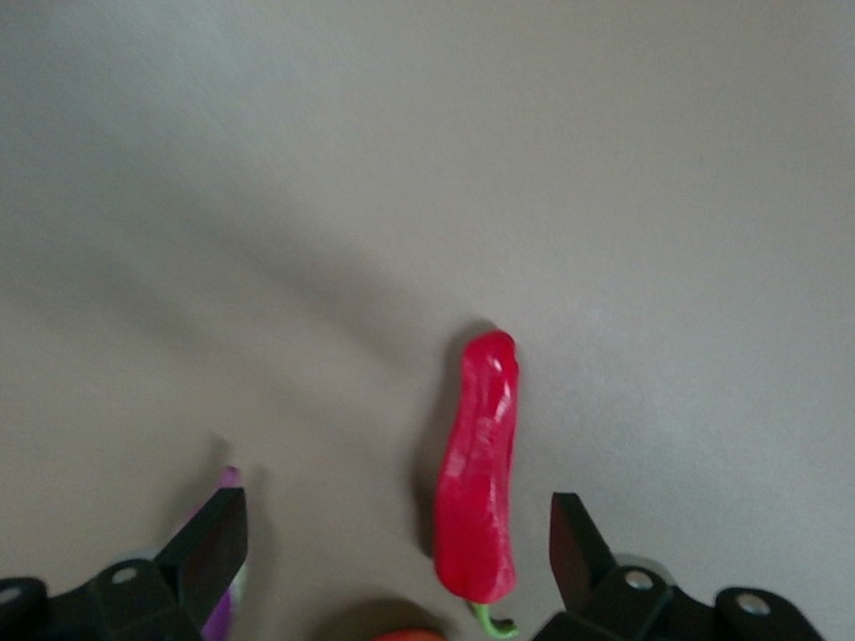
| the pepper at (473, 560) lateral displacement | right 3.0 cm |
